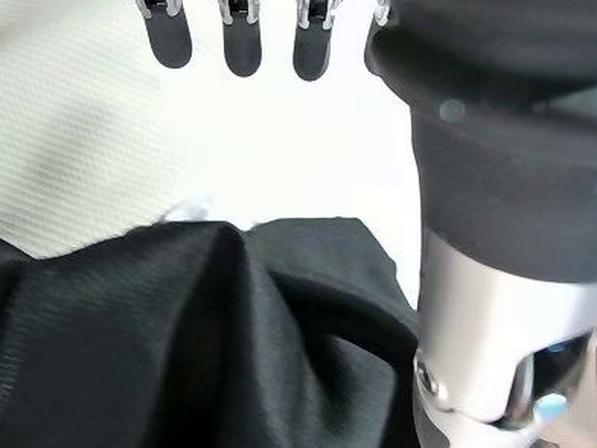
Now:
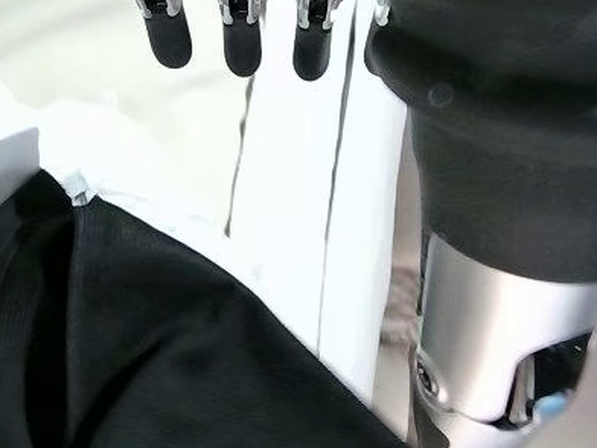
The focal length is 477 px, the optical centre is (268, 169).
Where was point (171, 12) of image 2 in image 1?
on the gripper
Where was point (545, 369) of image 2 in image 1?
on the gripper
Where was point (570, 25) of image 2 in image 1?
on the gripper
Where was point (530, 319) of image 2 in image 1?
on the gripper
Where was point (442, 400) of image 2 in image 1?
on the gripper
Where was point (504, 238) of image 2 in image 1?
on the gripper
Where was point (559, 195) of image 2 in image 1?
on the gripper
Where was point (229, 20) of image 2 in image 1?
on the gripper
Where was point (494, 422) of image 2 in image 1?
on the gripper
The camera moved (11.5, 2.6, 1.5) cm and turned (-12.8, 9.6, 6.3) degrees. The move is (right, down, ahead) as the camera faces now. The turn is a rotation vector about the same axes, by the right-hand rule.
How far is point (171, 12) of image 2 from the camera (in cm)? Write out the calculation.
Match in image 1: it moves with the camera, so can't triangulate
Estimated depth ≈ 16.9 cm
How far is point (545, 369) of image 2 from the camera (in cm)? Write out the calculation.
Match in image 1: it moves with the camera, so can't triangulate
Estimated depth ≈ 7.7 cm
